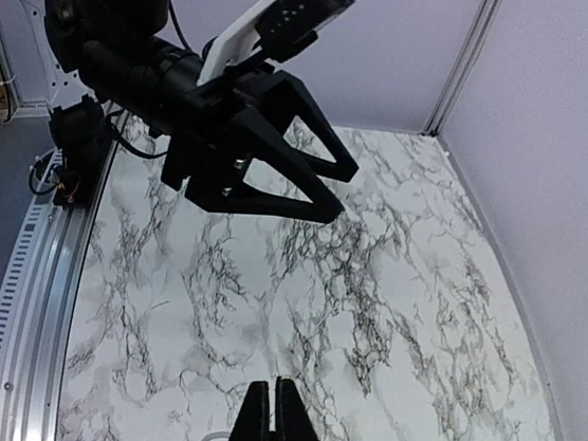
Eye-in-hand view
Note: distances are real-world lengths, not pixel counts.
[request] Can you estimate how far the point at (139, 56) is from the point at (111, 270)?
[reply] 355 mm
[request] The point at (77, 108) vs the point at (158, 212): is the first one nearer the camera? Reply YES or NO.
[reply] YES
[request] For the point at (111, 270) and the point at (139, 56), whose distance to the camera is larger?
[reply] the point at (111, 270)
